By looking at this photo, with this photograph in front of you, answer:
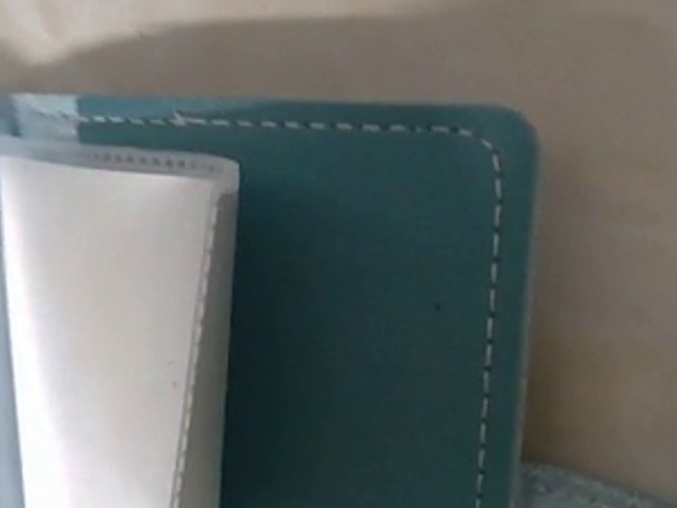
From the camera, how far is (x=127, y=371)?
4.22 inches

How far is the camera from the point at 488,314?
0.094m

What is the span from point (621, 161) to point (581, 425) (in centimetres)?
3.2

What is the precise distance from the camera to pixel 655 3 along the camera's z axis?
0.097 meters

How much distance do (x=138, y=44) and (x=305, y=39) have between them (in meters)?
0.025

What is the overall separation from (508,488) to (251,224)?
42 mm

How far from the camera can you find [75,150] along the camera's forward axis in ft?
0.370

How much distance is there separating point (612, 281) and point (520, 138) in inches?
0.93

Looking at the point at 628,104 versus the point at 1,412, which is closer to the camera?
the point at 628,104

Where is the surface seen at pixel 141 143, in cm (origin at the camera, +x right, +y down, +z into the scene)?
(-2.4, -1.3, 10.9)

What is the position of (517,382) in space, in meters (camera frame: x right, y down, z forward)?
(0.019, 0.014, 0.094)

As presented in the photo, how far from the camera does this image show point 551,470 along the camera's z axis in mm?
107

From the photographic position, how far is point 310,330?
0.339ft

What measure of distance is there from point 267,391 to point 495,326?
0.098ft

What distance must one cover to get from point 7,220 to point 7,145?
0.033 ft

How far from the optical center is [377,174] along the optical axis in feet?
0.315

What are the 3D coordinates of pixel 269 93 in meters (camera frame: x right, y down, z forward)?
(-0.009, -0.020, 0.117)

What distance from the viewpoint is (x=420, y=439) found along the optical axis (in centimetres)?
10.0

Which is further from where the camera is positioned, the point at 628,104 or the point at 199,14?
the point at 199,14

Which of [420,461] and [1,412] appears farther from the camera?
[1,412]

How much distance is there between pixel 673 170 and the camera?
9.9 cm
